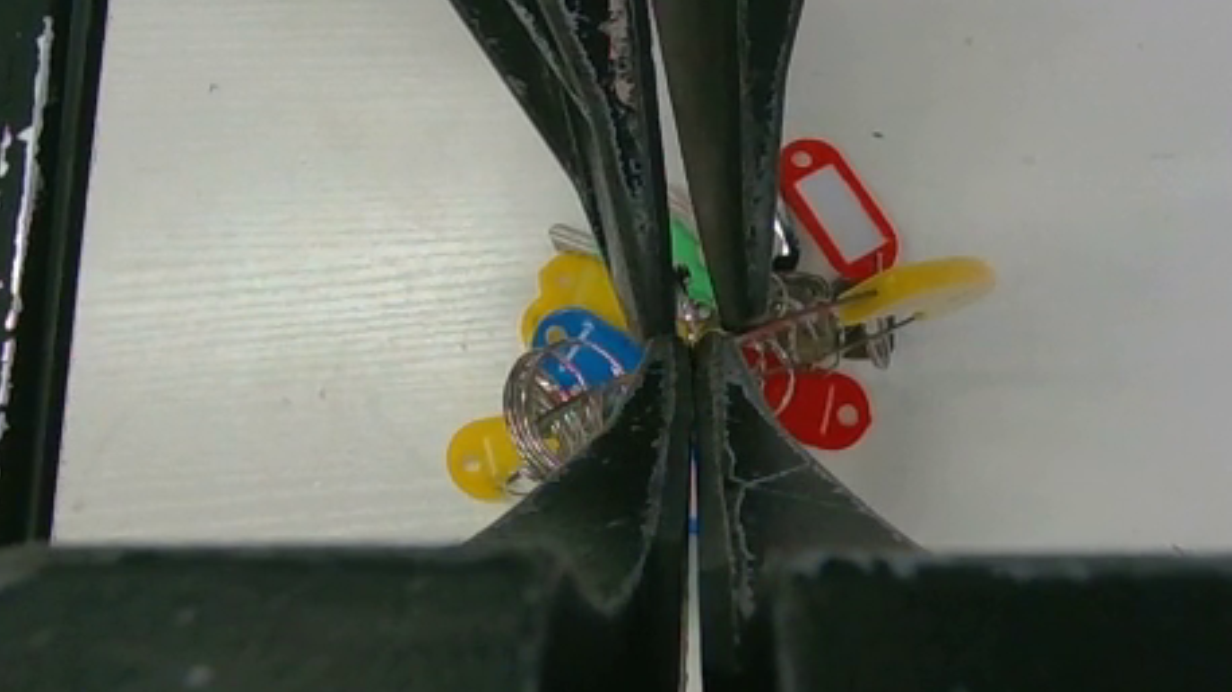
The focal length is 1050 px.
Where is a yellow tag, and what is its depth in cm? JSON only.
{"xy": [480, 451], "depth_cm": 28.0}
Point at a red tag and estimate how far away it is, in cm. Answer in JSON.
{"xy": [827, 195], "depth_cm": 31.5}
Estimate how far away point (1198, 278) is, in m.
0.318
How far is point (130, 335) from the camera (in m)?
0.289
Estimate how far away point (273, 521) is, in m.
0.277
